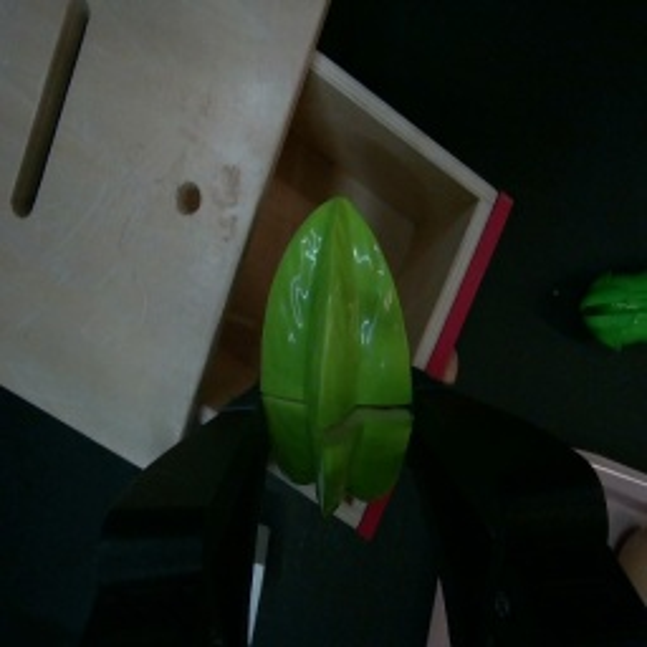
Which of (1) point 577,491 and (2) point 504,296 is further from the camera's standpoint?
(2) point 504,296

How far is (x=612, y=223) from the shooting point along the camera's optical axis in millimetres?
225

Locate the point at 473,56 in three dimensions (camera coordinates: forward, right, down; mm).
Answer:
(221, 84, -114)

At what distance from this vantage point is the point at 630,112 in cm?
22.1

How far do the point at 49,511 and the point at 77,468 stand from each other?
0.028 metres

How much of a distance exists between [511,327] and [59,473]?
282 millimetres

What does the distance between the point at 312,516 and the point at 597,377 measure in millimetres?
180

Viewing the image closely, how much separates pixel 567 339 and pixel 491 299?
0.159 feet

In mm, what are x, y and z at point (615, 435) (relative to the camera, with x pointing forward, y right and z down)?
(232, 172, 49)

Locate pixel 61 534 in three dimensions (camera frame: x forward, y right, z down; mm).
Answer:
(246, -165, 98)

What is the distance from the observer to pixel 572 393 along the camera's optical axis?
23.1 cm

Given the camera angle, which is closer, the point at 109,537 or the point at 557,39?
the point at 109,537

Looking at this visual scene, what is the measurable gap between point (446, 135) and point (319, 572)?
208mm

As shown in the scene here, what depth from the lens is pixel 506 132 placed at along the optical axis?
22.3cm

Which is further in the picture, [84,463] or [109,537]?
[84,463]

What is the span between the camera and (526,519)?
0.236 ft

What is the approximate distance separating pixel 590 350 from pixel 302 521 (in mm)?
186

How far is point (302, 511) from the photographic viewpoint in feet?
0.785

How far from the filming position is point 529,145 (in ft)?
0.732

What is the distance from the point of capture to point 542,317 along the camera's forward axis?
229 millimetres

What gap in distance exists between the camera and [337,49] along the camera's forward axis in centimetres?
22.2
